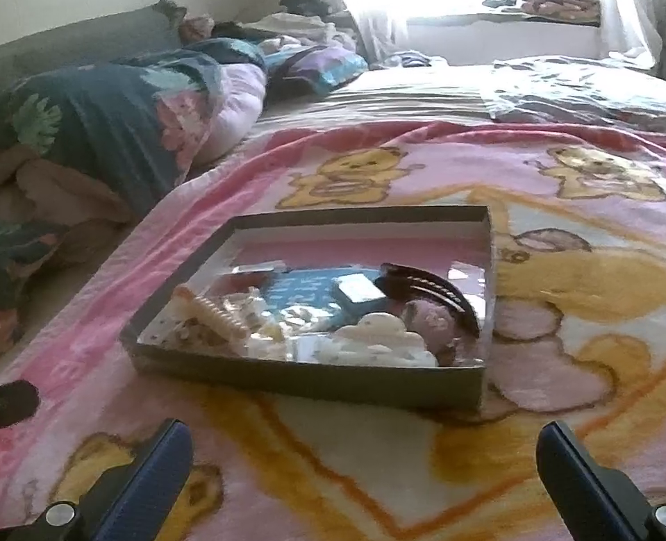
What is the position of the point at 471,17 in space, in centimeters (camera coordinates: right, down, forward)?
(86.5, -168.4, 233.2)

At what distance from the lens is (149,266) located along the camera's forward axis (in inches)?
20.98

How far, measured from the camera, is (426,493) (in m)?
0.207

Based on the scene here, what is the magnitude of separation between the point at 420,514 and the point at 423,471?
0.094 ft

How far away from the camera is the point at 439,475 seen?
21.6cm

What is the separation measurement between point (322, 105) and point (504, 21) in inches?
75.51

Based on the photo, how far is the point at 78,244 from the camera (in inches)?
24.94

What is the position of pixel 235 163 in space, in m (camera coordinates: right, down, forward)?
(-0.179, -0.196, 0.749)

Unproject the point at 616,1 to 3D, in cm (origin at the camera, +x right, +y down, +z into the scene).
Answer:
(171.9, -176.3, 184.3)

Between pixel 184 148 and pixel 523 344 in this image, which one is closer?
pixel 523 344

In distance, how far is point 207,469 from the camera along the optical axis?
247 mm

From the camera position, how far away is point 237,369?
0.292 meters

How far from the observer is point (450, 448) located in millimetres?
230

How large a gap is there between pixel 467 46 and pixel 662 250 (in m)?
2.612

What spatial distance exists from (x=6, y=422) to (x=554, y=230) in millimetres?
485

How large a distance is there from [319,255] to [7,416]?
34.5cm

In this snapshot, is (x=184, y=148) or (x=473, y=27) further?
(x=473, y=27)

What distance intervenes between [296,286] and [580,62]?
5.557ft

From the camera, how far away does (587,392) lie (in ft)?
0.784

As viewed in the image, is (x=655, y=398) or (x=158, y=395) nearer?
(x=655, y=398)

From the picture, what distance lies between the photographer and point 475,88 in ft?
3.629

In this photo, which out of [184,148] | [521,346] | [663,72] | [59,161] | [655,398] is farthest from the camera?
[663,72]

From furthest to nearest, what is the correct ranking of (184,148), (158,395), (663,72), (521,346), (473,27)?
1. (473,27)
2. (663,72)
3. (184,148)
4. (158,395)
5. (521,346)
